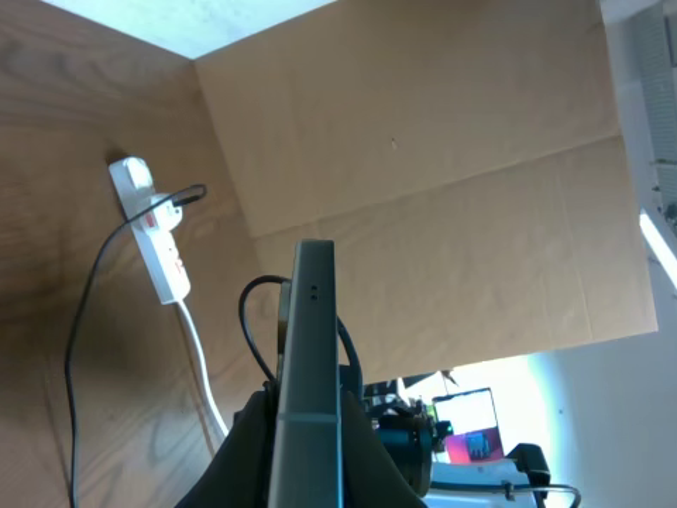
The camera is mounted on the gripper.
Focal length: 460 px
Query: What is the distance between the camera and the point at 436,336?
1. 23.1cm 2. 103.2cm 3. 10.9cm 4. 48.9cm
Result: 2. 103.2cm
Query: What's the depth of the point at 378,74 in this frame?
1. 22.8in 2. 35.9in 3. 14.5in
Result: 2. 35.9in
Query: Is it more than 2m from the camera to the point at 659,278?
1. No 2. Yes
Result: 2. Yes
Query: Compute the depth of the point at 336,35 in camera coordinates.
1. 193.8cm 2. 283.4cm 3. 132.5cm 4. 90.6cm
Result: 4. 90.6cm
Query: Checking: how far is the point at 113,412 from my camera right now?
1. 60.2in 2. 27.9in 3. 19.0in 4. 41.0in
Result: 3. 19.0in
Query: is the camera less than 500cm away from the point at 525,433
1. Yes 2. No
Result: 1. Yes
